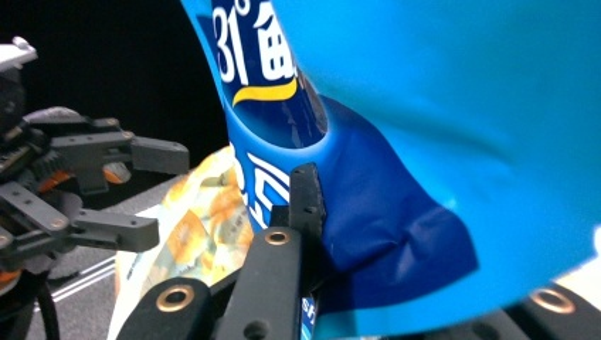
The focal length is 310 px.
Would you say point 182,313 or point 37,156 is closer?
point 182,313

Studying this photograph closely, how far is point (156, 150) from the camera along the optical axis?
0.22 metres

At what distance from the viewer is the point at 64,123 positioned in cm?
20.9

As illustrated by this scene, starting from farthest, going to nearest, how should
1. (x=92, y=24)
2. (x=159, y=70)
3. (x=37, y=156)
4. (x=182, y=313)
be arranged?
(x=159, y=70), (x=92, y=24), (x=37, y=156), (x=182, y=313)

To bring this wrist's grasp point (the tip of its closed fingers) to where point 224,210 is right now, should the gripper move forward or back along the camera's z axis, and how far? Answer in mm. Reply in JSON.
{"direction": "forward", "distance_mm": 122}

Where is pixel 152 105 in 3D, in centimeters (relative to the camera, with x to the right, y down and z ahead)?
(-49.7, -21.6, 103.3)

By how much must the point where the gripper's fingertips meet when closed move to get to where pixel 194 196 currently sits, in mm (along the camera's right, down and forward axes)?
(-86, 13, 113)

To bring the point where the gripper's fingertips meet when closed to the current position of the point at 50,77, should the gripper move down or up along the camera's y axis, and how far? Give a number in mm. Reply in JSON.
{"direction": "up", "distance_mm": 263}

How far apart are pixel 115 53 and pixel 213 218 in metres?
0.90

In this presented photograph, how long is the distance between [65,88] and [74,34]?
0.16 m

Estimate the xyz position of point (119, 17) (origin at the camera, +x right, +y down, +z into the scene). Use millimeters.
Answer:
(-502, -424, 852)

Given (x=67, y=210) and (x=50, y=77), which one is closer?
(x=67, y=210)

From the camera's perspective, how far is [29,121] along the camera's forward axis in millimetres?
200

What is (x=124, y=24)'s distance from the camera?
865 millimetres

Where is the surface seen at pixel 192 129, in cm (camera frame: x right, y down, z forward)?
(-40.5, -15.1, 115.6)

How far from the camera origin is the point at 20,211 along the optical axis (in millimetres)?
159

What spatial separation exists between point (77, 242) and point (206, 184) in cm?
8.7

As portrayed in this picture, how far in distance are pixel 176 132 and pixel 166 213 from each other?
0.99m

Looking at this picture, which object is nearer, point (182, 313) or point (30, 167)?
point (182, 313)

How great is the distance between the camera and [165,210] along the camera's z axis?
0.722 feet

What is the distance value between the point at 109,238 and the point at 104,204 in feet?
4.40

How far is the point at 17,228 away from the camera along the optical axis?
0.530ft

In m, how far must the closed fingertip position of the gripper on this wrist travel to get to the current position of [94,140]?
0.18

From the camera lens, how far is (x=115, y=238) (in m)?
0.16

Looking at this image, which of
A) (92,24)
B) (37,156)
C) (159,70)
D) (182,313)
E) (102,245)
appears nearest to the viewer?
(182,313)

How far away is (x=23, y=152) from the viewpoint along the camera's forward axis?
0.18 metres

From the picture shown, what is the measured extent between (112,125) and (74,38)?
2.736 ft
